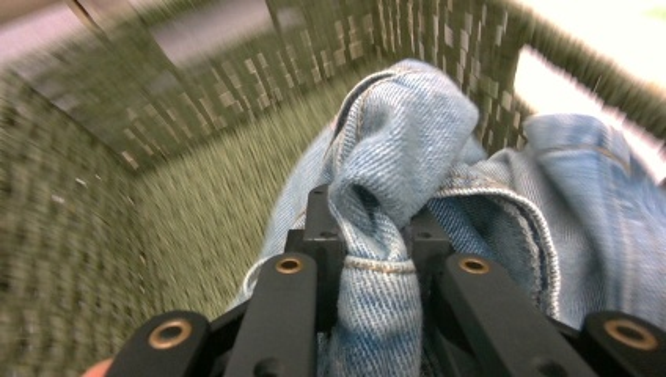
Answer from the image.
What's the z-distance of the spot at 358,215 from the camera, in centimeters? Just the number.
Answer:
8.6
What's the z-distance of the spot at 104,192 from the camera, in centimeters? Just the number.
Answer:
23.7
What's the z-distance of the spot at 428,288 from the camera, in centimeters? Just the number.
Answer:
8.1
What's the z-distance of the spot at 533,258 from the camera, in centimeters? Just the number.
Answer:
9.4
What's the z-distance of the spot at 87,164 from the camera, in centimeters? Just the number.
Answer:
23.3
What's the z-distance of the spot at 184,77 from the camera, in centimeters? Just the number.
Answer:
25.4
